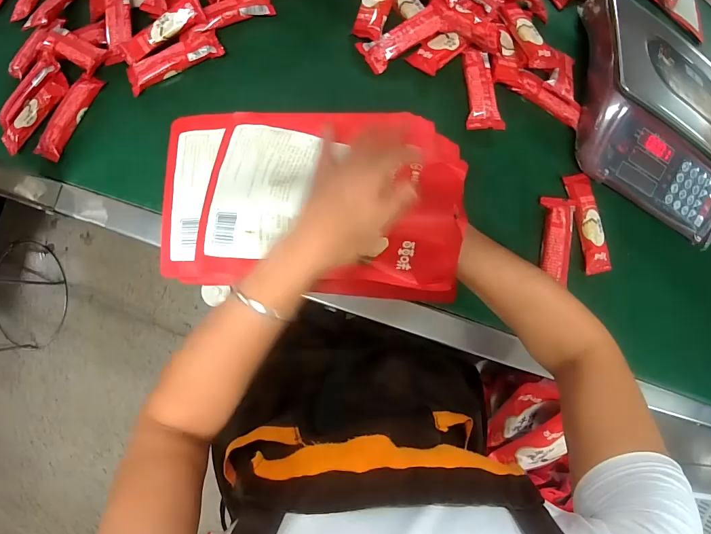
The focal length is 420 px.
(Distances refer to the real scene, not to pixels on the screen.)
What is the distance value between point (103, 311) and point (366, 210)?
1034mm

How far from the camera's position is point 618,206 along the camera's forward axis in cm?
55.2

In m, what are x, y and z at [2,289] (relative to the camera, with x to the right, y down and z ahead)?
(-1.161, 0.064, 1.009)

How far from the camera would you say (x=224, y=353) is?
33.8 centimetres

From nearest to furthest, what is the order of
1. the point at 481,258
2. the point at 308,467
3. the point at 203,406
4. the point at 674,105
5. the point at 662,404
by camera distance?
1. the point at 308,467
2. the point at 203,406
3. the point at 481,258
4. the point at 674,105
5. the point at 662,404

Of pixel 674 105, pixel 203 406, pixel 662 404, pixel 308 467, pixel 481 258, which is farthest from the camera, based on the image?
pixel 662 404

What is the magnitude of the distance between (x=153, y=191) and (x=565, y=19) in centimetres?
71.6

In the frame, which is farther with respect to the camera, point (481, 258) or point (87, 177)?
point (87, 177)

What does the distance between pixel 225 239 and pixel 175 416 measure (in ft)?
0.66

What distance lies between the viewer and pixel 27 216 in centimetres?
101.5

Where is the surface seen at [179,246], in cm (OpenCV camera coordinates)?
(-20.3, -2.5, 45.2)

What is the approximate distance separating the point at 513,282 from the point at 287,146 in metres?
0.28

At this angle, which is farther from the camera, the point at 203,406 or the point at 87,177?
the point at 87,177

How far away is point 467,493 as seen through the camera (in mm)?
248

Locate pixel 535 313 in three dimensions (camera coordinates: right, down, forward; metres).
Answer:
(0.177, 0.044, 0.381)

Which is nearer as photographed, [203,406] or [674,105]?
[203,406]

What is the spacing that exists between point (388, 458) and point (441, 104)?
0.44 metres

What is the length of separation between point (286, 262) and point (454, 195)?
0.636 ft

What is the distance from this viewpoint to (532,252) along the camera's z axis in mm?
518

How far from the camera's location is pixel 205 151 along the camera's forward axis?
0.46 meters

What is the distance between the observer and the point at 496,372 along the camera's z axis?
2.251ft

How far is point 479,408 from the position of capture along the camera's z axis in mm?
580

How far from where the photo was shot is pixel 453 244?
0.40 meters
